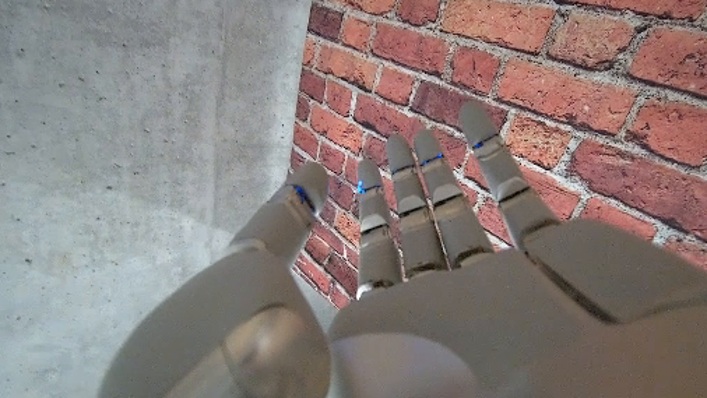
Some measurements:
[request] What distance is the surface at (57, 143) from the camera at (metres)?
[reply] Roughly 0.641 metres.
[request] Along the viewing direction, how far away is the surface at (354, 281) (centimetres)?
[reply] Approximately 82.2 centimetres.
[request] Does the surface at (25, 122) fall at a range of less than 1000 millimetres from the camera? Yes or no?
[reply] yes
